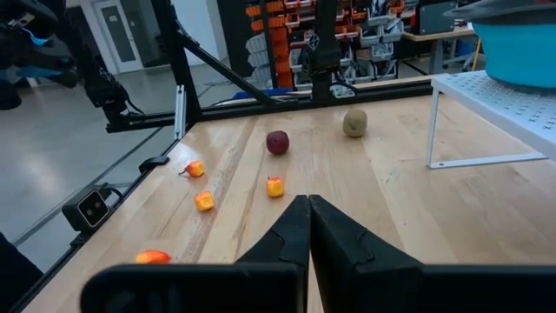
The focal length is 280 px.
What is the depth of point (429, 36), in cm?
205.0
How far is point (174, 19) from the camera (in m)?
0.668
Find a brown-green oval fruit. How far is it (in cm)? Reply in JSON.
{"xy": [356, 116], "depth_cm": 54.1}
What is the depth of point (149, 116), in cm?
84.0
